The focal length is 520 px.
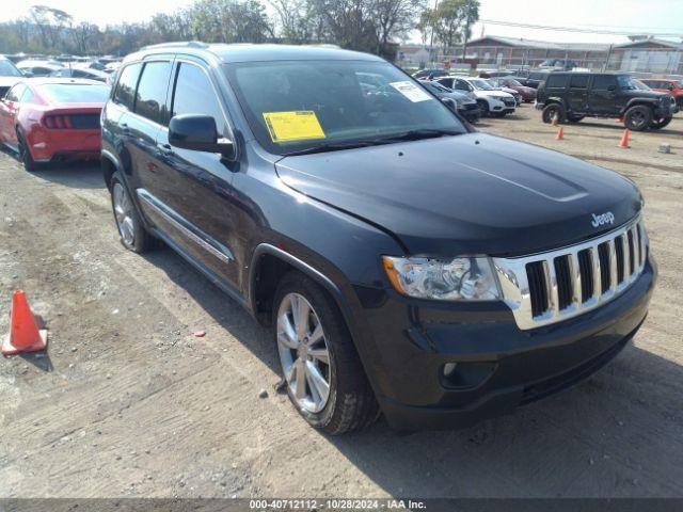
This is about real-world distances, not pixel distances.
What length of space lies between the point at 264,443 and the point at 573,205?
1.90m

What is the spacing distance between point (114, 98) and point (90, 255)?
1.60 metres

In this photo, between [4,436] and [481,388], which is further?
[4,436]

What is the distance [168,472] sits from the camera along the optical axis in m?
2.50

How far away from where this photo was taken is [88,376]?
3.28 metres

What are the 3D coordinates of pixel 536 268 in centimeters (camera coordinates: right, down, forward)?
(79, 5, 209)

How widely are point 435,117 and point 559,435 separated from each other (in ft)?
7.25

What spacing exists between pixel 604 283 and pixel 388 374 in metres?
1.09

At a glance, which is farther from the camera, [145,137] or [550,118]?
[550,118]

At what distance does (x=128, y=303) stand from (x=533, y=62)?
2227 inches

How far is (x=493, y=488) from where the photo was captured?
2.37 meters

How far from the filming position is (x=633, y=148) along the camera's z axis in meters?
13.4

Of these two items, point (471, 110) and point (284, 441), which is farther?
point (471, 110)

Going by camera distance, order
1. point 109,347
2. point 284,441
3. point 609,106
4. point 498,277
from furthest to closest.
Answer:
point 609,106 → point 109,347 → point 284,441 → point 498,277

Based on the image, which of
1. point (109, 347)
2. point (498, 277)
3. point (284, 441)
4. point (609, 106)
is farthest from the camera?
point (609, 106)

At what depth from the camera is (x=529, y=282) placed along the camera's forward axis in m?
2.06

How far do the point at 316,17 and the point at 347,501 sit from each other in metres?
53.4

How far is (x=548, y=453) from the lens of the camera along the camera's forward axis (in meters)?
2.56

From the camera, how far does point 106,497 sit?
2.36 metres

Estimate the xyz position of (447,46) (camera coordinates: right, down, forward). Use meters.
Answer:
(15.59, -30.79, 76.00)

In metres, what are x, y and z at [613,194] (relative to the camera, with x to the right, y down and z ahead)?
(1.32, -0.30, 2.51)

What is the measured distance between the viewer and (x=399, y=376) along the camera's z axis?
209 centimetres

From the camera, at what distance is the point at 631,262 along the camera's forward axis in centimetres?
257
